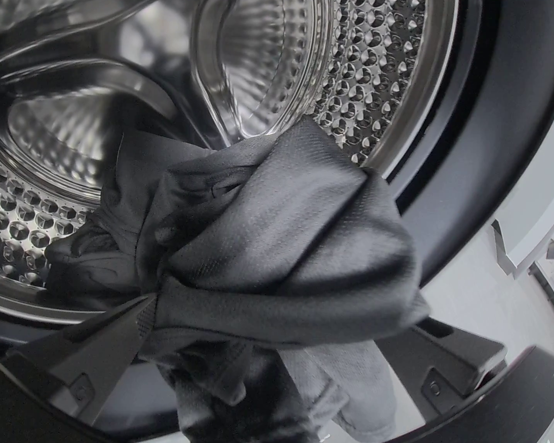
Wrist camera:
> Estimate the distance that separates the spot at (230, 100) and the spot at (342, 69). Answer in metres. Just the number.
0.169
> What's the camera's distance to the spot at (342, 69)? Answer in metres. Just the number.
0.234
> distance from camera to the spot at (391, 98)? Answer in metres. Just the number.
0.199
> how far between the spot at (314, 60) and the spot at (227, 88)
Answer in metres. Just the number.
0.155
> Depth estimate for the spot at (230, 100), please. Answer in metres. Just the number.
0.243
